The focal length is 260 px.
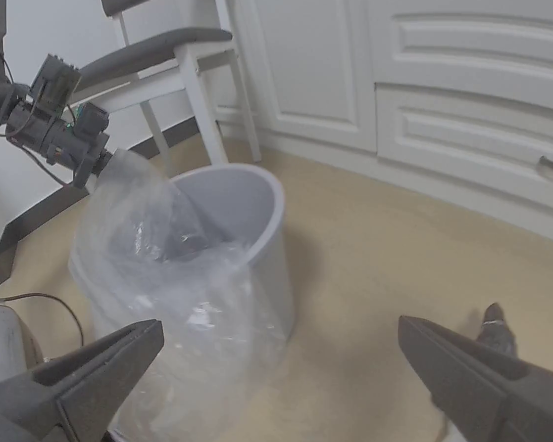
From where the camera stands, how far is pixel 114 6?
514 millimetres

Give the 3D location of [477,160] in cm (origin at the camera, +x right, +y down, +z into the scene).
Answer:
(39.4, -10.9, 41.2)

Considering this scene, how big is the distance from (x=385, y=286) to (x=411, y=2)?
49.9 cm

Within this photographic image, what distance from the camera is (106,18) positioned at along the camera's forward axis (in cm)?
72.9

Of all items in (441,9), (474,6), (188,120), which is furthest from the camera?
(188,120)

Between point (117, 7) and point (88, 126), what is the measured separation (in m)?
0.596

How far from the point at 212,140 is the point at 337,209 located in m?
0.334

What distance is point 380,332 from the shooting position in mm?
369

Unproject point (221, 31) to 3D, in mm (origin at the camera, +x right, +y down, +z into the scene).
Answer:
(-127, -433, 488)

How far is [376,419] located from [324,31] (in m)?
0.714

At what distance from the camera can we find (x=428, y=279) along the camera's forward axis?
1.355 ft

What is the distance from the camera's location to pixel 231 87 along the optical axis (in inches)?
34.03

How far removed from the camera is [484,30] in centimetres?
26.1

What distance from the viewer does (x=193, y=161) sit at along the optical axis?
3.276 ft

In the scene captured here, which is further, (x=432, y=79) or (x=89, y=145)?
(x=432, y=79)

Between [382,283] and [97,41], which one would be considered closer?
[382,283]

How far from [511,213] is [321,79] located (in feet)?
1.757

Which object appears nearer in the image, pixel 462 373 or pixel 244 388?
pixel 462 373

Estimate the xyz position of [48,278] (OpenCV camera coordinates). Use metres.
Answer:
(-0.699, 0.192, 0.621)

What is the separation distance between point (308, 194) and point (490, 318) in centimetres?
49.8

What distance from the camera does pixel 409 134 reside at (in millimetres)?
497

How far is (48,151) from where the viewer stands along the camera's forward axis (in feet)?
0.831

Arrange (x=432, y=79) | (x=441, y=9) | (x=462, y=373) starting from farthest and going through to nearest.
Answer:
(x=432, y=79), (x=441, y=9), (x=462, y=373)
